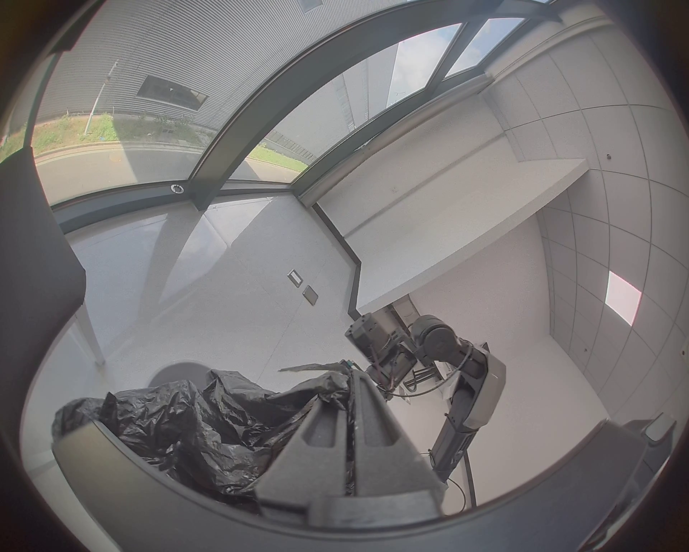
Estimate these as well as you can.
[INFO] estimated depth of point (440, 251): 4.9 feet
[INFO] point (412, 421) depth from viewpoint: 5.1 feet
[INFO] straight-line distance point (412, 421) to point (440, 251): 5.6 feet
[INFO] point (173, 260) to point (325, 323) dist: 3.3 feet
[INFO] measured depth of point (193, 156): 2.1 feet
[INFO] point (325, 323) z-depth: 4.3 feet
